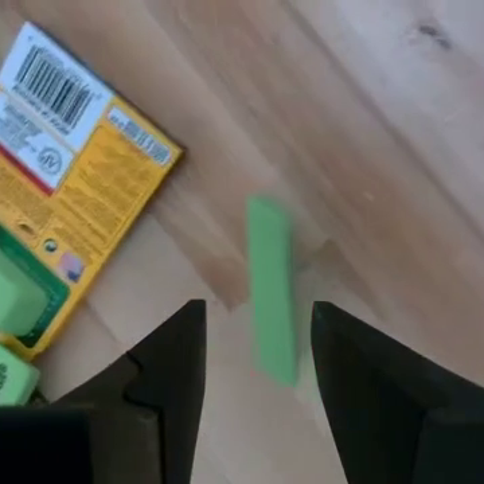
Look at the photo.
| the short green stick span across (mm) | 14 |
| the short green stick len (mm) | 60 |
